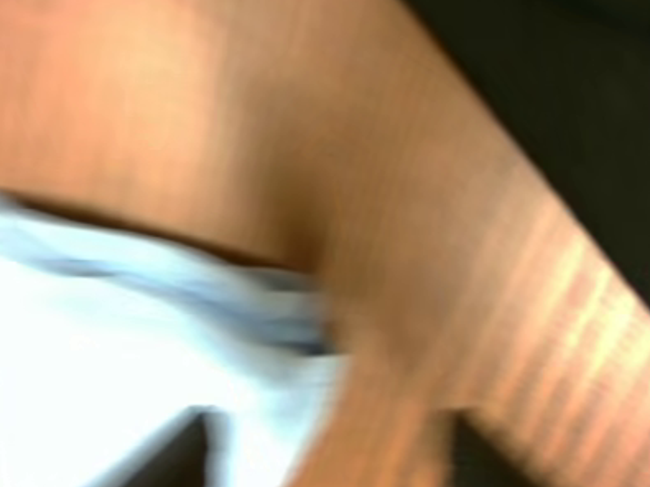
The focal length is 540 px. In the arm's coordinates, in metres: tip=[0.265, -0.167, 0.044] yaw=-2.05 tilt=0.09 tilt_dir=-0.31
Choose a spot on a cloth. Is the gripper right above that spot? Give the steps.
Cloth: pixel (27, 341)
Spot straight below the gripper: (331, 303)
Gap right in the picture ≈ -0.088 m
Gap up in the picture ≈ -0.015 m
Picture right, in the arm's axes = (cos(yaw), sin(yaw)) = (cos(-2.05), sin(-2.05)) = (-0.461, -0.887)
Picture up, in the arm's axes = (-sin(yaw), cos(yaw)) = (0.887, -0.461)
Move = gap right × picture right + gap up × picture up = -0.088 × (-0.461, -0.887) + (-0.015) × (0.887, -0.461) = (0.027, 0.085) m
New position = tip + move = (0.265, -0.167) + (0.027, 0.085) = (0.292, -0.082) m
Distance to move = √(0.027² + 0.085²) = 0.089 m
Lined up (within 0.02 m)? 0.089 ≥ 0.02, so no
